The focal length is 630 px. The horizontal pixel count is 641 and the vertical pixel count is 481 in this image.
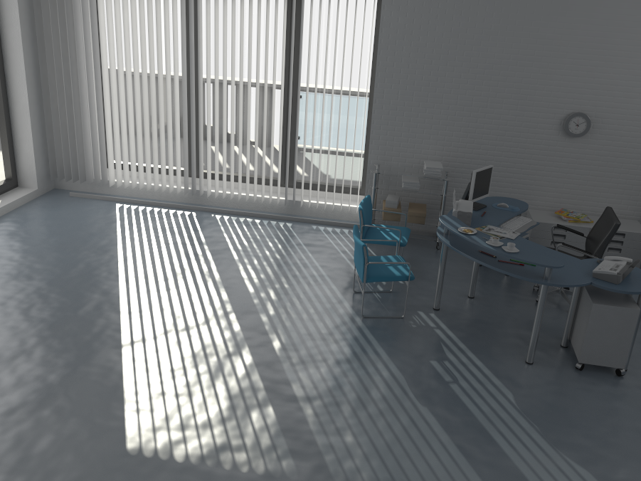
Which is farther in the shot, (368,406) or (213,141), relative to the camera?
(213,141)

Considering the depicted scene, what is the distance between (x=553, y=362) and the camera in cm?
515

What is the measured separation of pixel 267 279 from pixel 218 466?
261 cm

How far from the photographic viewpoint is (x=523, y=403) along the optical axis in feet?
15.1

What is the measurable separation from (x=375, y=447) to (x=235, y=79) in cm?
533

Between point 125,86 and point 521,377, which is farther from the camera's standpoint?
point 125,86

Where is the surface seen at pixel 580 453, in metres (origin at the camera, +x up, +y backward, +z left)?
(-1.40, -4.13, -1.71)

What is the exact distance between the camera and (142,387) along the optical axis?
4540mm

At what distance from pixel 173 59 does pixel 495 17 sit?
396 centimetres

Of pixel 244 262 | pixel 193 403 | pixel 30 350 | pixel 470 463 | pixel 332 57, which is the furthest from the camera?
pixel 332 57

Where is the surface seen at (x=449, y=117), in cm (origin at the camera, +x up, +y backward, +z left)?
(140, -714, -147)

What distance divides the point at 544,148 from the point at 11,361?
5.71m

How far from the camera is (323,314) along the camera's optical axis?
5.68 m

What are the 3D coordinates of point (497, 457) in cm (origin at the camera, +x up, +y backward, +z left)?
(-139, -406, -114)

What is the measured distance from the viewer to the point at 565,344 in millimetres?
5363

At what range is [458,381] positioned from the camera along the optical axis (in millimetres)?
4829

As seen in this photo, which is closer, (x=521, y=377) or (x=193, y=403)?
(x=193, y=403)

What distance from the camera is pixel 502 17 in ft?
21.9

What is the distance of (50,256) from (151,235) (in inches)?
42.9

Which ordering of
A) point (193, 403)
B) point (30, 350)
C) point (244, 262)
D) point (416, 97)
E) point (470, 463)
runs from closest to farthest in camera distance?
point (470, 463)
point (193, 403)
point (30, 350)
point (244, 262)
point (416, 97)

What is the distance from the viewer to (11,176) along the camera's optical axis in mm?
7977

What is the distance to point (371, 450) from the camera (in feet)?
13.3

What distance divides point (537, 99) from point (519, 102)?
7.5 inches
